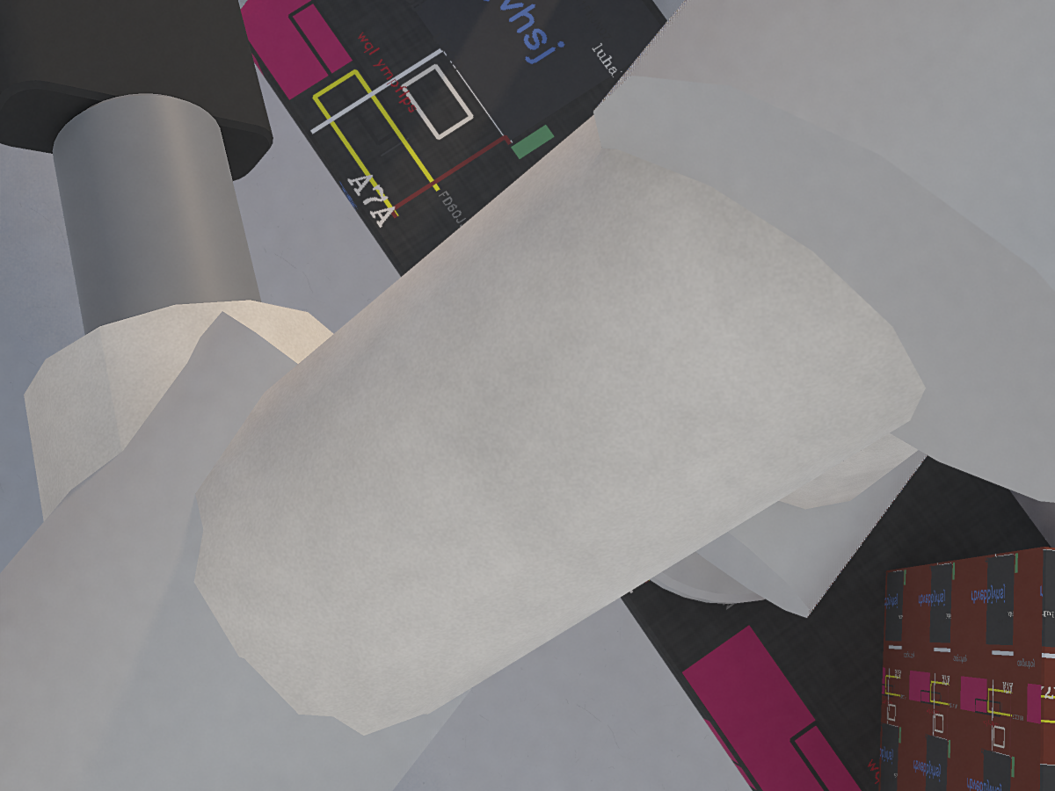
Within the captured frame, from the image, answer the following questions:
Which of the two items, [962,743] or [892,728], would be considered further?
[892,728]

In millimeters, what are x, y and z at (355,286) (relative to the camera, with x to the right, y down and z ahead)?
(-190, -121, 1504)

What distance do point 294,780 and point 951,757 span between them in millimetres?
386

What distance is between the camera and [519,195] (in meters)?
0.254

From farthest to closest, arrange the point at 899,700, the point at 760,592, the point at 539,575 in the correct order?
the point at 899,700
the point at 760,592
the point at 539,575

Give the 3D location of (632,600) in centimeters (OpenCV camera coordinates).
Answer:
(5.5, 10.8, 71.5)

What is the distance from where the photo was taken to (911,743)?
25.56 inches

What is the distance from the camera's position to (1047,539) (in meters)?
0.720

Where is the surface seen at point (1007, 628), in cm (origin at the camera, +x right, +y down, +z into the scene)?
(18.8, 9.2, 53.3)

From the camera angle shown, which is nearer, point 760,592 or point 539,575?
point 539,575

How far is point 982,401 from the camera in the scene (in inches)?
8.61

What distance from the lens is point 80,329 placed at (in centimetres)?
149.3

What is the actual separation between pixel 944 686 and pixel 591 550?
1.326ft

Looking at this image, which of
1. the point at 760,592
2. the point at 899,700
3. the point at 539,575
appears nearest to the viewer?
the point at 539,575

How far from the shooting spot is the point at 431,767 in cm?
141.8

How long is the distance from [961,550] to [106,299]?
514 millimetres

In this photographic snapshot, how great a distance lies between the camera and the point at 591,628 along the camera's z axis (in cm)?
144.3

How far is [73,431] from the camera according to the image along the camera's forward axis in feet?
1.049

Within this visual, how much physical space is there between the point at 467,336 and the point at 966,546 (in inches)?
21.28

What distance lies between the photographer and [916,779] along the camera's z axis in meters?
0.636

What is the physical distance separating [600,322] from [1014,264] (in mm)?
78

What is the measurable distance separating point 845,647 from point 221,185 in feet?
1.517

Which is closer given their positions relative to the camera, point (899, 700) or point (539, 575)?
point (539, 575)
